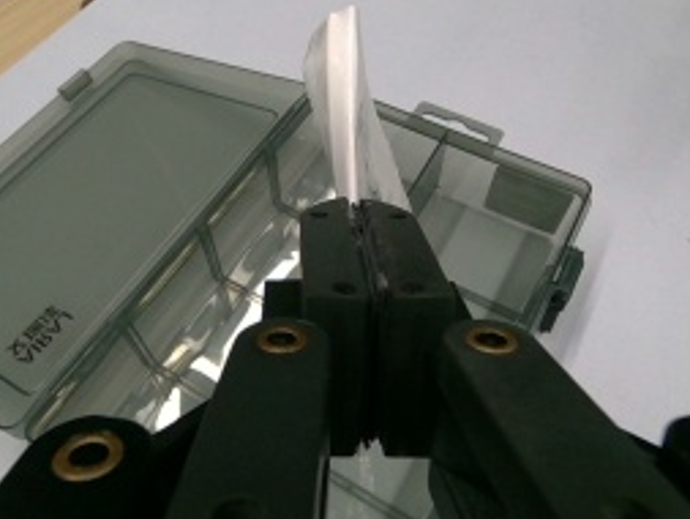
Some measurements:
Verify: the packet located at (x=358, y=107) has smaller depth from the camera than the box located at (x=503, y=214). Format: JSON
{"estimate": true}
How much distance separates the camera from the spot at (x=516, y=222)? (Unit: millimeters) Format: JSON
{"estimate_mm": 282}
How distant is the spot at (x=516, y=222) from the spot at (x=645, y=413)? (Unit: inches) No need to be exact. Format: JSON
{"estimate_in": 4}
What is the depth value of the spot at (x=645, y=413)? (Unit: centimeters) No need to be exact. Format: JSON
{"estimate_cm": 24}
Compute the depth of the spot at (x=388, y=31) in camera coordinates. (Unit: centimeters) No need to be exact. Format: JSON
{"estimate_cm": 37}
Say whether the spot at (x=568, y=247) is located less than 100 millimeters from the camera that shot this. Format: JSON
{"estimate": false}
